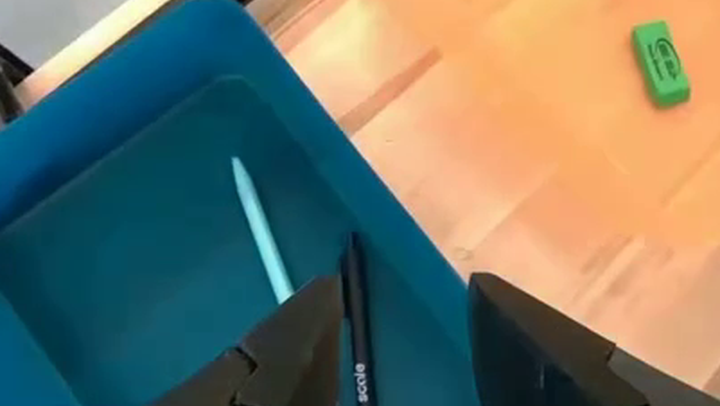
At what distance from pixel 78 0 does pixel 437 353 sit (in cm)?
122.4

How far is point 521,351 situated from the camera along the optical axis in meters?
0.081

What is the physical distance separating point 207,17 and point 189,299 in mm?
139

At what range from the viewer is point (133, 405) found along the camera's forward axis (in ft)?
0.944

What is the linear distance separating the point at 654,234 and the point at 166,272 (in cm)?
25.0

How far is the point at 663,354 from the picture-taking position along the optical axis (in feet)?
1.005

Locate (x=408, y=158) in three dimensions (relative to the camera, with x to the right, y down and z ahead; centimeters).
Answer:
(2.6, -2.4, 31.8)

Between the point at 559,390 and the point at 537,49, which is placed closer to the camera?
the point at 559,390

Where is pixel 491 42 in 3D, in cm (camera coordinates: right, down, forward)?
(6.1, -7.5, 27.1)

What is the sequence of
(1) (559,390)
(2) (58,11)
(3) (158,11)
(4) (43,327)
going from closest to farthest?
(1) (559,390) → (4) (43,327) → (3) (158,11) → (2) (58,11)

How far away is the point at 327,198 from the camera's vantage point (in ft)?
1.018

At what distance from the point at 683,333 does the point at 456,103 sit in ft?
0.569

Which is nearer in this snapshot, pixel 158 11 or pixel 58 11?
pixel 158 11

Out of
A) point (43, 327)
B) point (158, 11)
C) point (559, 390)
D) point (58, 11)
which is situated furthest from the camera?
point (58, 11)

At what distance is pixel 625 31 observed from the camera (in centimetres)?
33.6

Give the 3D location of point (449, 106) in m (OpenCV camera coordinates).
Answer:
(0.050, -0.053, 0.324)

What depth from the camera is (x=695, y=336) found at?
30.9 centimetres

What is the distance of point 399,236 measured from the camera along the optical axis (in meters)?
0.280

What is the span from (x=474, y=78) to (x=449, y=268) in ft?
0.409

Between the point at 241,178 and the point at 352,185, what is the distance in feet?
0.194

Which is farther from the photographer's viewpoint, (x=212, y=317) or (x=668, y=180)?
(x=668, y=180)

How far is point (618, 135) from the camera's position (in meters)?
0.326

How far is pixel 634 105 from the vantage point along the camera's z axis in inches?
12.96
